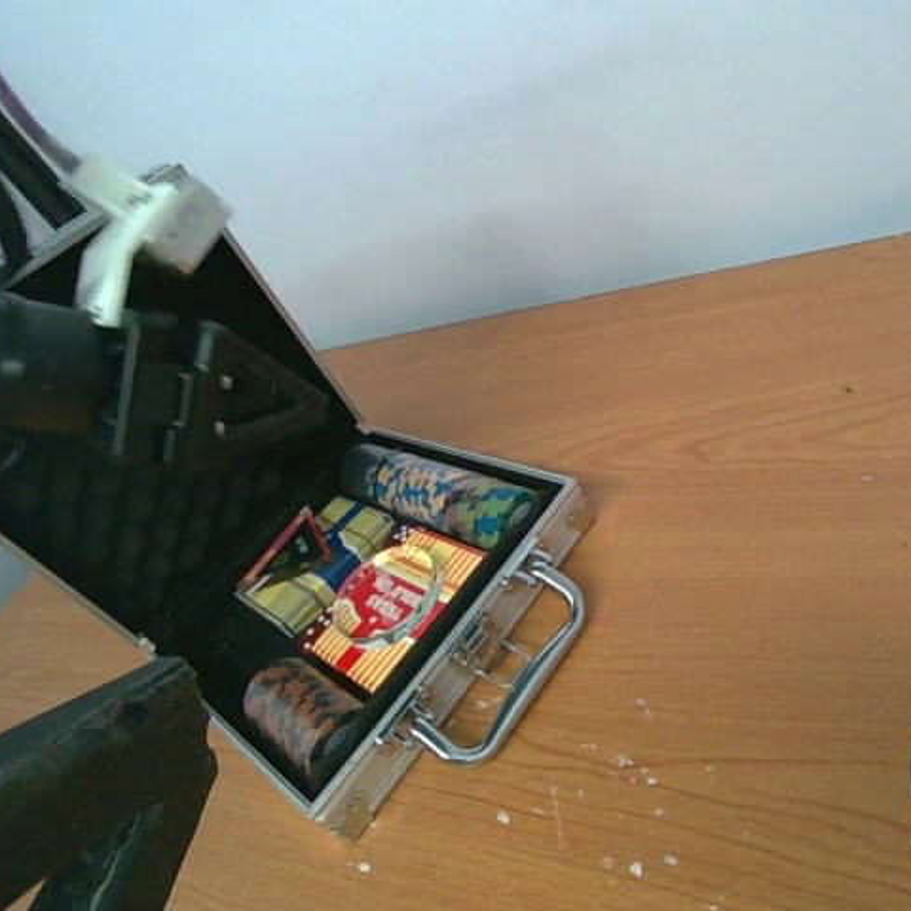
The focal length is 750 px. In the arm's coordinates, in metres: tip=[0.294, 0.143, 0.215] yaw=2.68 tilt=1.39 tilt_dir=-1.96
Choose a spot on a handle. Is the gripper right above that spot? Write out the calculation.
Handle: at (530, 678)
Where the gripper would land: below the image
Error right in the image ≈ -0.101 m
Error up in the image ≈ 0.153 m
Image right, in the arm's axes = (cos(yaw), sin(yaw)) = (cos(2.68), sin(2.68)) = (-0.895, 0.445)
Image up, in the arm's axes = (-sin(yaw), cos(yaw)) = (-0.445, -0.895)
Move = error right × image right + error up × image up = -0.101 × (-0.895, 0.445) + 0.153 × (-0.445, -0.895) = (0.022, -0.182) m
Goal = tip + move = (0.294, 0.143) + (0.022, -0.182) = (0.316, -0.039) m
Distance to move = √(0.022² + (-0.182)²) = 0.183 m
Lined up (within 0.02 m)? 0.183 ≥ 0.02, so no
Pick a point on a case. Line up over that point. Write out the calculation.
Case: at (150, 545)
Where the gripper would land: below the image
Error right in the image ≈ -0.334 m
Error up in the image ≈ 0.264 m
Image right, in the arm's axes = (cos(yaw), sin(yaw)) = (cos(2.68), sin(2.68)) = (-0.895, 0.445)
Image up, in the arm's axes = (-sin(yaw), cos(yaw)) = (-0.445, -0.895)
Move = error right × image right + error up × image up = -0.334 × (-0.895, 0.445) + 0.264 × (-0.445, -0.895) = (0.181, -0.385) m
Goal = tip + move = (0.294, 0.143) + (0.181, -0.385) = (0.475, -0.242) m
Distance to move = √(0.181² + (-0.385)²) = 0.425 m
Already lined up (within 0.02 m)? 0.425 ≥ 0.02, so no
